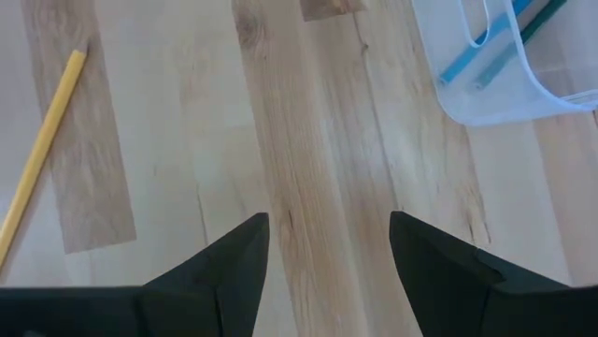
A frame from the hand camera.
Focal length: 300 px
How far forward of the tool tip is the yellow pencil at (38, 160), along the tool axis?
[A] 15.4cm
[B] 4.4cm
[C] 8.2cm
[C]
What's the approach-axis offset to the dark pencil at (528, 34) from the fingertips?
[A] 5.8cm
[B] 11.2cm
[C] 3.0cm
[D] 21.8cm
[B]
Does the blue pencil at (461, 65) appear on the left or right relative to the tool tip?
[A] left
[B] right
[B]
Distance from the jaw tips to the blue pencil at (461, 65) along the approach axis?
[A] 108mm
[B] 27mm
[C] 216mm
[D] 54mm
[A]
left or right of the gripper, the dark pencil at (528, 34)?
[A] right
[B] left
[A]
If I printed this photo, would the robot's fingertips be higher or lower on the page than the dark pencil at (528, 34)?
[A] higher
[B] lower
[B]
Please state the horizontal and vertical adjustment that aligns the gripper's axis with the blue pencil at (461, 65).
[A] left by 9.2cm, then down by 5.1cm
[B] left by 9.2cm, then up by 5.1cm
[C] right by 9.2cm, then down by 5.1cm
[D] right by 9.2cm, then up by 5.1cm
[D]
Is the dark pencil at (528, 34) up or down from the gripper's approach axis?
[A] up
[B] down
[A]
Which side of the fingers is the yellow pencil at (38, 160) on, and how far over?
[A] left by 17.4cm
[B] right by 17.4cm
[A]
